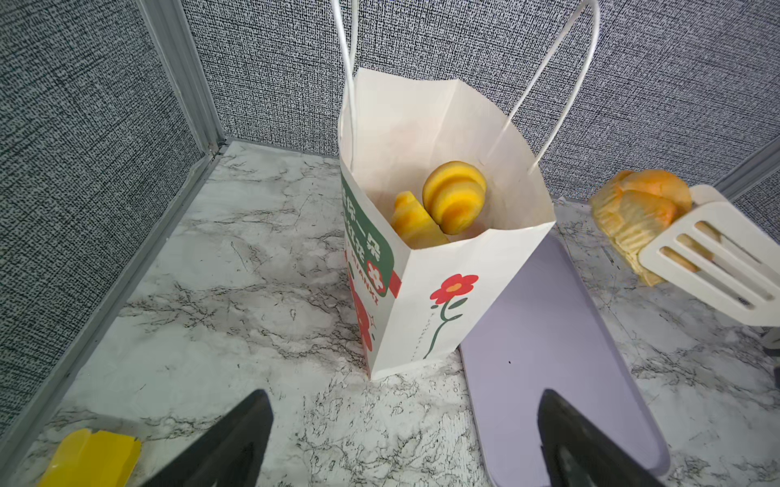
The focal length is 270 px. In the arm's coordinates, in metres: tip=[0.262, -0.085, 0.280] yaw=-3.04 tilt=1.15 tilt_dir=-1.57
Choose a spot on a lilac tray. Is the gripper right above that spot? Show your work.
Lilac tray: at (540, 342)
Where the gripper would land: (349, 453)
Error right in the picture: about 0.279 m
Error up in the picture: about 0.132 m
Picture right, in the arm's axes = (cos(yaw), sin(yaw)) = (cos(-3.04), sin(-3.04)) = (-0.995, -0.101)
Picture up, in the arm's axes = (-sin(yaw), cos(yaw)) = (0.101, -0.995)
Move = error right * picture right + error up * picture up = 0.279 * (-0.995, -0.101) + 0.132 * (0.101, -0.995) = (-0.264, -0.160) m
New position = tip + move = (0.262, -0.085) + (-0.264, -0.160) = (-0.002, -0.245) m
Distance to move = sqrt((-0.264)^2 + (-0.160)^2) = 0.309 m
Lined up (within 0.02 m)? 0.309 >= 0.02, so no
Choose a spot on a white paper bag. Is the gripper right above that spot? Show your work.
White paper bag: at (423, 293)
Where the gripper would land: (349, 453)
Error right in the picture: about 0.031 m
Error up in the picture: about 0.076 m
Picture right, in the arm's axes = (cos(yaw), sin(yaw)) = (cos(-3.04), sin(-3.04)) = (-0.995, -0.101)
Picture up, in the arm's axes = (-sin(yaw), cos(yaw)) = (0.101, -0.995)
Move = error right * picture right + error up * picture up = 0.031 * (-0.995, -0.101) + 0.076 * (0.101, -0.995) = (-0.023, -0.079) m
New position = tip + move = (0.262, -0.085) + (-0.023, -0.079) = (0.239, -0.164) m
Distance to move = sqrt((-0.023)^2 + (-0.079)^2) = 0.082 m
Lined up (within 0.02 m)? 0.082 >= 0.02, so no
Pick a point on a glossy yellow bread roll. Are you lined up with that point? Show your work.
Glossy yellow bread roll: at (456, 185)
Where the gripper would land: (349, 453)
Error right in the picture: about 0.064 m
Error up in the picture: about 0.175 m
Picture right, in the arm's axes = (cos(yaw), sin(yaw)) = (cos(-3.04), sin(-3.04)) = (-0.995, -0.101)
Picture up, in the arm's axes = (-sin(yaw), cos(yaw)) = (0.101, -0.995)
Move = error right * picture right + error up * picture up = 0.064 * (-0.995, -0.101) + 0.175 * (0.101, -0.995) = (-0.046, -0.181) m
New position = tip + move = (0.262, -0.085) + (-0.046, -0.181) = (0.216, -0.266) m
Distance to move = sqrt((-0.046)^2 + (-0.181)^2) = 0.187 m
Lined up (within 0.02 m)? 0.187 >= 0.02, so no
